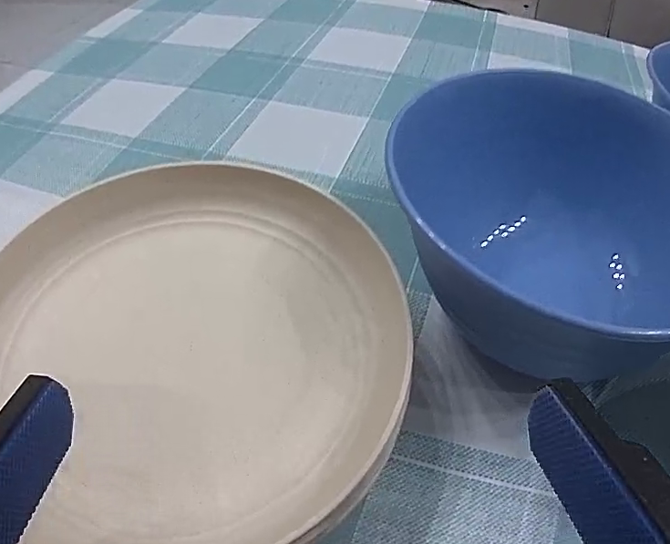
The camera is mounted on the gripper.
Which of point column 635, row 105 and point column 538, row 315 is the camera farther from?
Farther: point column 635, row 105
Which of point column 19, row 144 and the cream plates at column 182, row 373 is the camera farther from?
Farther: point column 19, row 144
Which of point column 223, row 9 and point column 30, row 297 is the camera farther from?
Farther: point column 223, row 9
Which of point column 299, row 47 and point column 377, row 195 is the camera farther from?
Farther: point column 299, row 47
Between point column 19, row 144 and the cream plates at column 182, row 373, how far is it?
The distance is about 26.0 cm.
